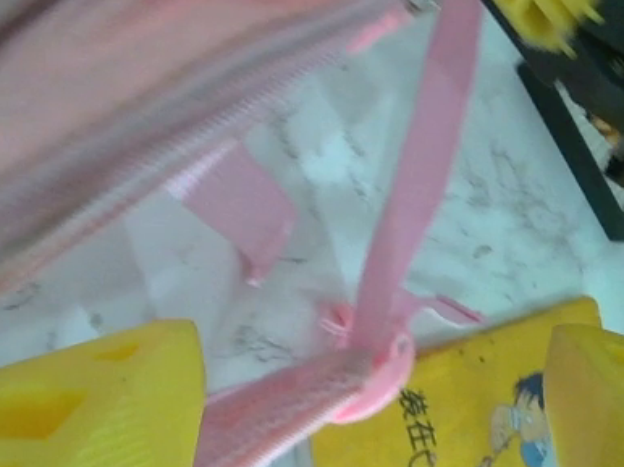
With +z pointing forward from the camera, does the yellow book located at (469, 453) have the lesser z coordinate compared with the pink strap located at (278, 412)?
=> no
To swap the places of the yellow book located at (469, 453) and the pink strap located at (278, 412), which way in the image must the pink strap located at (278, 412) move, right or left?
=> right
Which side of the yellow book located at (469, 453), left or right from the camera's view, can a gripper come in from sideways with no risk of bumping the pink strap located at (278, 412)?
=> right
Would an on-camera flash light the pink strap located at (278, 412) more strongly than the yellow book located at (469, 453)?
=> yes
